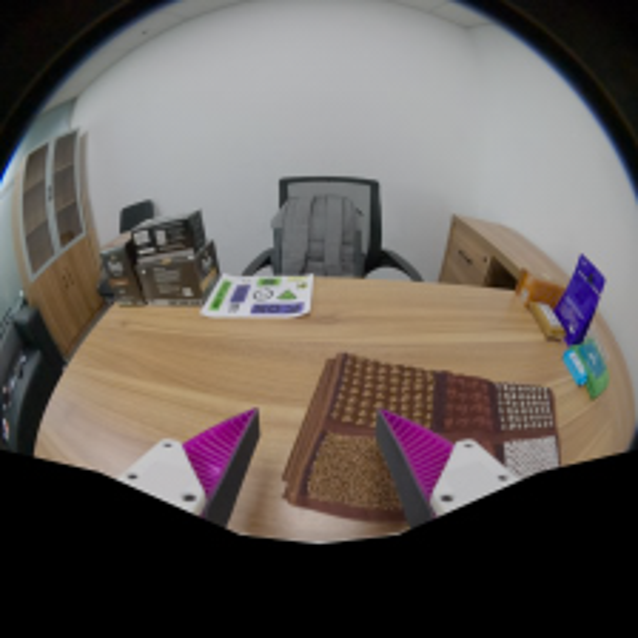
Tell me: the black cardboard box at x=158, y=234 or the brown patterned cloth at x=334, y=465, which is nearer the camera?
brown patterned cloth

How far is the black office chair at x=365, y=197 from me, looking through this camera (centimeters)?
91.5

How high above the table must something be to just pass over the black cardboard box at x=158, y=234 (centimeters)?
16.5

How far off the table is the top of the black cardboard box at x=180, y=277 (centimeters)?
9.7

